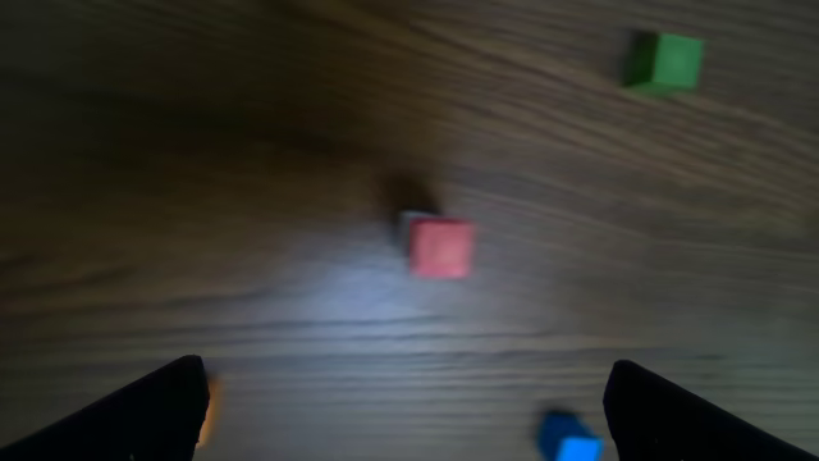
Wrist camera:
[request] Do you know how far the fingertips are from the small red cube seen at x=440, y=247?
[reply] Measured at the fingertips, my distance to the small red cube seen at x=440, y=247 is 0.097 meters.
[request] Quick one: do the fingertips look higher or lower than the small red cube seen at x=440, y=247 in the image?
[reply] The fingertips are lower in the image.
